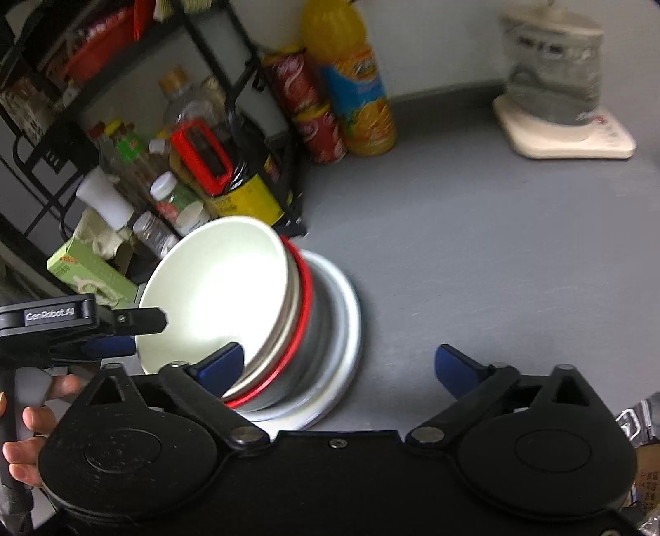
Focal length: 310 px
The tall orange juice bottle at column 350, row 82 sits 340 mm from the camera.
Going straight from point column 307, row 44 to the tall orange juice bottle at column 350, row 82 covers 78 mm.
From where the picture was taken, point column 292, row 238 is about 409 mm away.
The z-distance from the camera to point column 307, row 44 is 311 mm.
